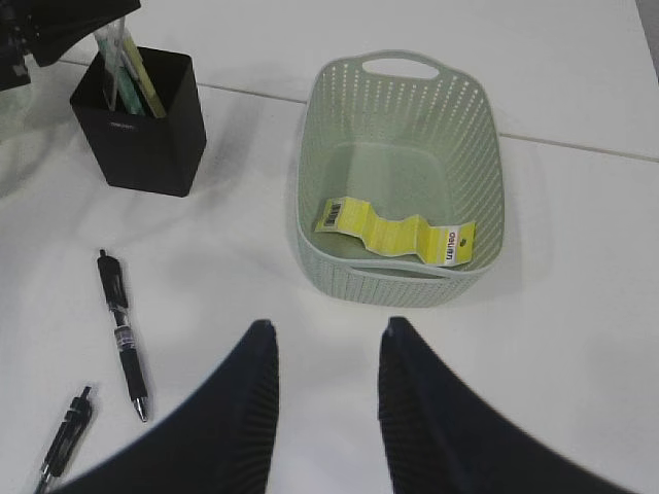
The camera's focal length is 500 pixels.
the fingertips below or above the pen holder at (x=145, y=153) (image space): Below.
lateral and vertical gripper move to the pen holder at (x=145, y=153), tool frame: 14.3 cm left and 4.5 cm down.
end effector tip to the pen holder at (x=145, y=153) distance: 34.3 cm.
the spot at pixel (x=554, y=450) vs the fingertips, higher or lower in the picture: Lower.
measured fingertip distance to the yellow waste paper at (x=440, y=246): 33.2 cm.
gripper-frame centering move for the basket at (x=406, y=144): 8.7 cm right and 6.2 cm down.
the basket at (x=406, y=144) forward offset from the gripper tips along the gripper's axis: 39.5 cm.
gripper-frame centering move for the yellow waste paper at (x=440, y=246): 10.3 cm right and 12.4 cm down.
